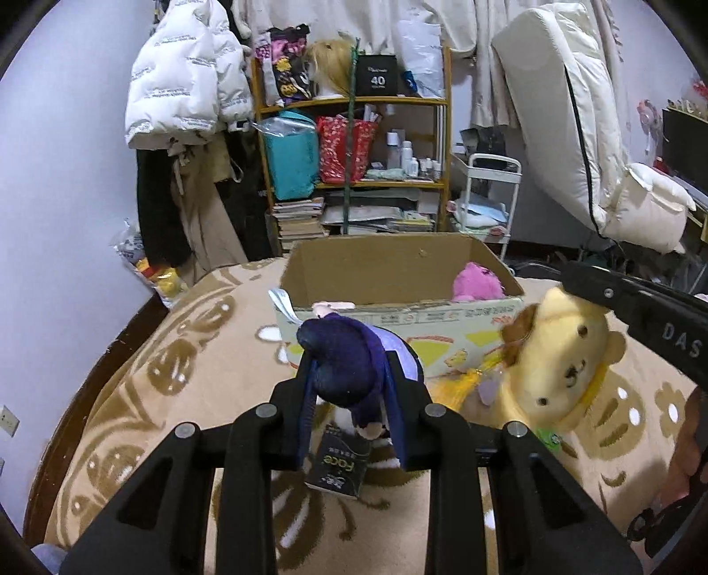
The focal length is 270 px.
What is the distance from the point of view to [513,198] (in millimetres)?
765

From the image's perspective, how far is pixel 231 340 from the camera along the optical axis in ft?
1.155

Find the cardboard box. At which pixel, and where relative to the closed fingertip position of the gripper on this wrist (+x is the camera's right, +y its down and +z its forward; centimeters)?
(398, 266), offset (6.6, -6.5, 23.4)

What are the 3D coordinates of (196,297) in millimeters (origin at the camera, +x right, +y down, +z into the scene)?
(-297, 18, 470)

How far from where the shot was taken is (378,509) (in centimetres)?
18.3

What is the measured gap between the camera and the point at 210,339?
0.355 meters

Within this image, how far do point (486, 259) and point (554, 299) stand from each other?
18.9cm

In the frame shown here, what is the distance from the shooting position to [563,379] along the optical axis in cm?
12.4

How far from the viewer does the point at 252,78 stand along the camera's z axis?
704 millimetres

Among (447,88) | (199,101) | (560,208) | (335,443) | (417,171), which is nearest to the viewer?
(335,443)

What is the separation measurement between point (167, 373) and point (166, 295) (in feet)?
2.773

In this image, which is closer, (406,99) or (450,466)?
(450,466)

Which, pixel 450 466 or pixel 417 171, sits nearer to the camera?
pixel 450 466

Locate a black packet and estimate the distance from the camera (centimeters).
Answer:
[339, 465], 20.1 centimeters

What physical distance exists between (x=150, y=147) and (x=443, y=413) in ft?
2.871

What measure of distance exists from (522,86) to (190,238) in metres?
1.390

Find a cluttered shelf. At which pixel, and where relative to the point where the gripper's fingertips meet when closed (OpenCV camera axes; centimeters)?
(354, 168), offset (1.6, -46.6, 78.6)

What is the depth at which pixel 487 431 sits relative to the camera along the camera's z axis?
6.8 centimetres

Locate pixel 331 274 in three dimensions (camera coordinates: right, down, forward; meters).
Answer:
(-0.025, -0.019, 0.368)

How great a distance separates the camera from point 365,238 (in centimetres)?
34.2
